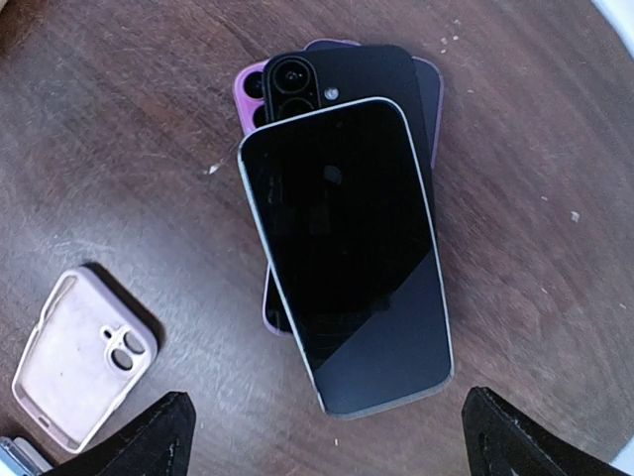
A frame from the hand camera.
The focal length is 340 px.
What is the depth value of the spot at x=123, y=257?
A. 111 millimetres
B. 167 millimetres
B
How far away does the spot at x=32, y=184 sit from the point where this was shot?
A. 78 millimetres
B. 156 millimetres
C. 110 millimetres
B
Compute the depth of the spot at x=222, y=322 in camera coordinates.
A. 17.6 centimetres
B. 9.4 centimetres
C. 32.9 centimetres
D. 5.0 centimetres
A
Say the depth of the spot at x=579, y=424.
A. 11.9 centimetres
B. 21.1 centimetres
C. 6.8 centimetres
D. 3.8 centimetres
B
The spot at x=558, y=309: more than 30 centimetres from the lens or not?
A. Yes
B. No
B
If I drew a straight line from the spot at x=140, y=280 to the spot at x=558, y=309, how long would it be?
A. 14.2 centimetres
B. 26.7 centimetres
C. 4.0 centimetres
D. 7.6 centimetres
B
